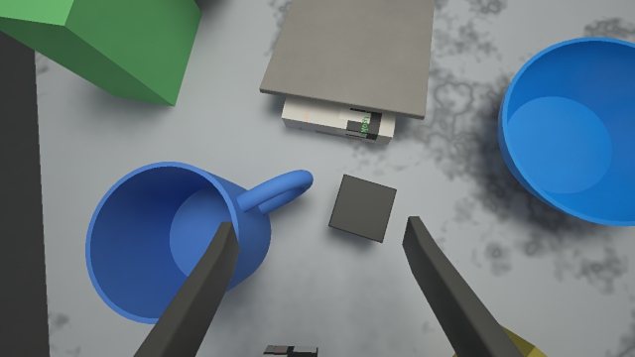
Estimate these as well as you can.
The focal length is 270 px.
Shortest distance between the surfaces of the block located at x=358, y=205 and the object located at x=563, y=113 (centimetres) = 6.8
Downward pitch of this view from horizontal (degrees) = 80
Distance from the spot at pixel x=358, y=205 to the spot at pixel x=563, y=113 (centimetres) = 16.9
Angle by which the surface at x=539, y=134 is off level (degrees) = 0
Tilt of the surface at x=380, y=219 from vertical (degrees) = 90
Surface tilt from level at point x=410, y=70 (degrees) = 13
